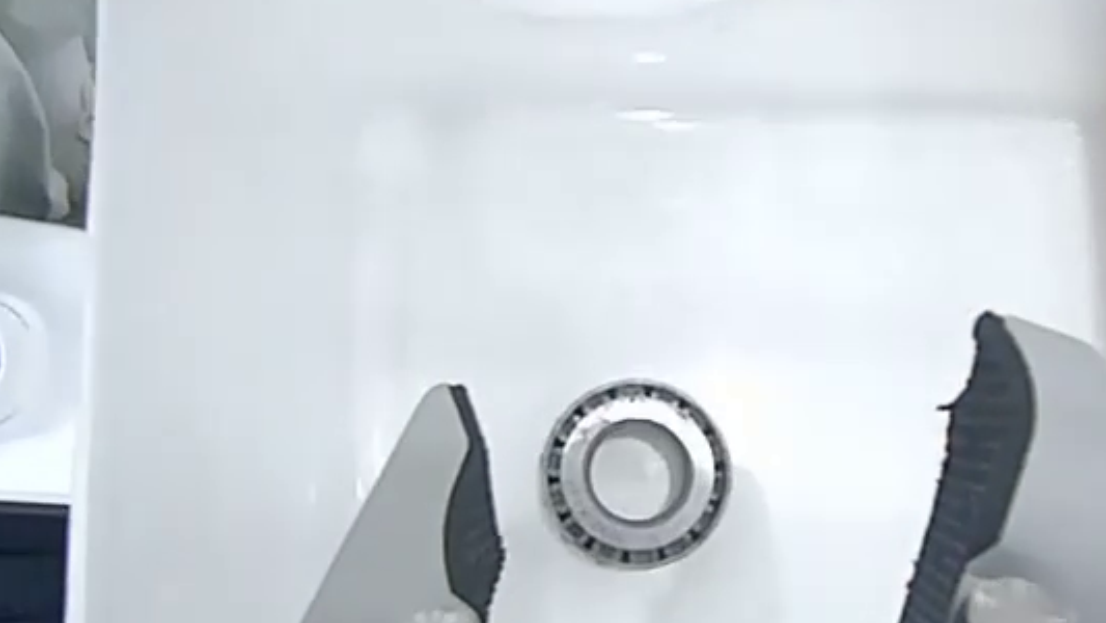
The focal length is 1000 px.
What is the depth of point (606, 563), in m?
0.201
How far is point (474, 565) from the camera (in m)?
0.103
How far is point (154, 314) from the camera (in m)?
0.126
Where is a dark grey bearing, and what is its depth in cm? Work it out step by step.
Position in the image: (638, 470)
Endpoints: (542, 474), (729, 474)
Size in the image = 729 - 542 = 187 px
Physical size: about 3.8 cm
Depth = focal length * physical size / size in the image = 1000 * 3.8 / 187 = 20.3 cm
